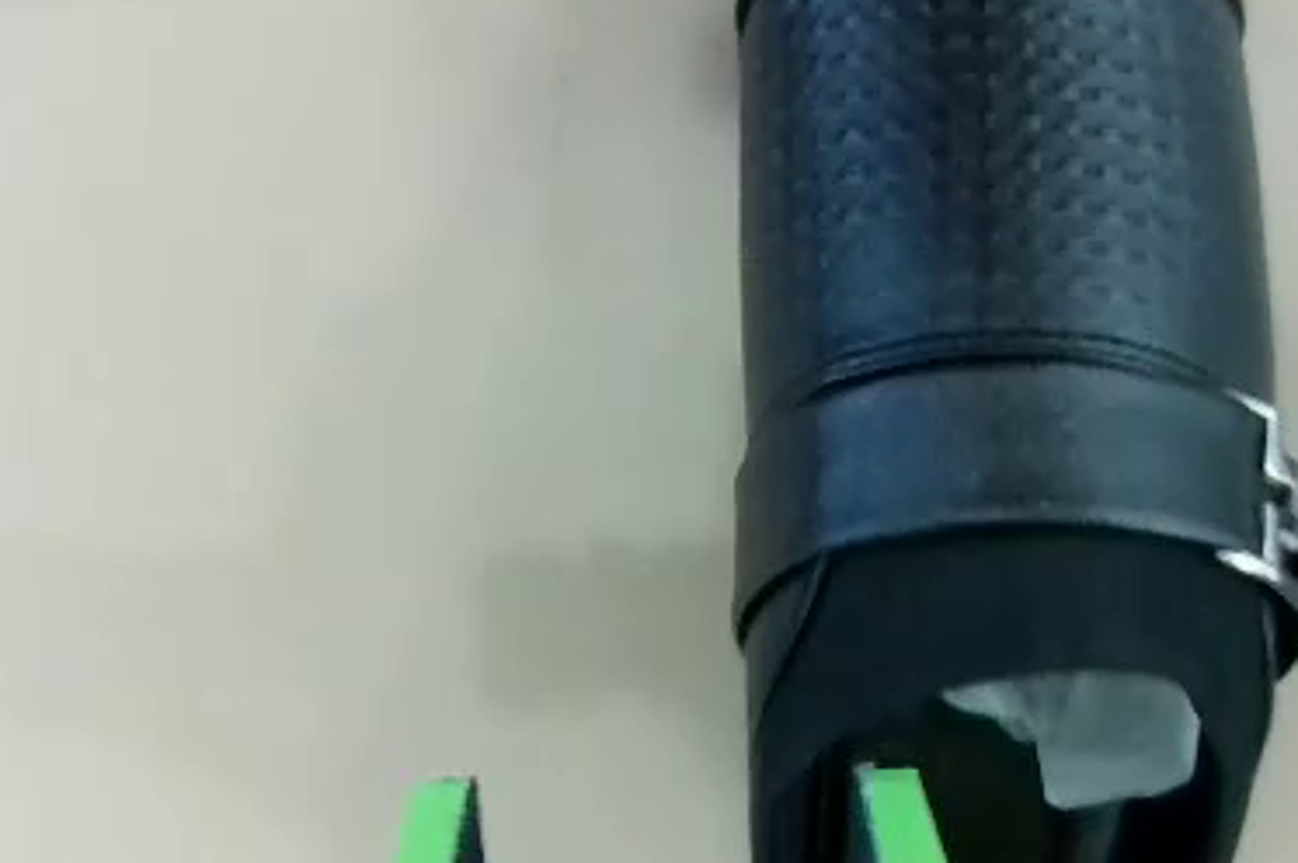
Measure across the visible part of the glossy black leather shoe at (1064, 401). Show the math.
Physical size: about 7.2 cm
Opposite edges: (749, 401), (1268, 401)
Size in pixels = 1268 - 749 = 519 px
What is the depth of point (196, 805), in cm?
27.0
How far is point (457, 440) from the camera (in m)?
0.240
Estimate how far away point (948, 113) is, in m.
0.158
